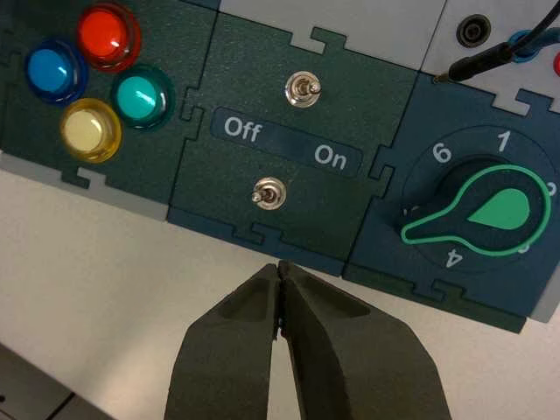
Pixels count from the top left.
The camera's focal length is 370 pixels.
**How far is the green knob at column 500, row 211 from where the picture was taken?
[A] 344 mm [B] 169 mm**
B

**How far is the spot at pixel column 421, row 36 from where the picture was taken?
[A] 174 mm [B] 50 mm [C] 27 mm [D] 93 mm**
A

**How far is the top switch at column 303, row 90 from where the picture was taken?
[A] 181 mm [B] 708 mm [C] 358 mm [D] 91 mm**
A

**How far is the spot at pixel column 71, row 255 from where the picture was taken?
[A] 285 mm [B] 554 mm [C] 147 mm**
A

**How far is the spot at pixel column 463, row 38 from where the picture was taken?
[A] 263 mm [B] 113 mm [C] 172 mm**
C

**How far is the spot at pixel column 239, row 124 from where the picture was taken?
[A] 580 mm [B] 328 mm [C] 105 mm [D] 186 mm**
D

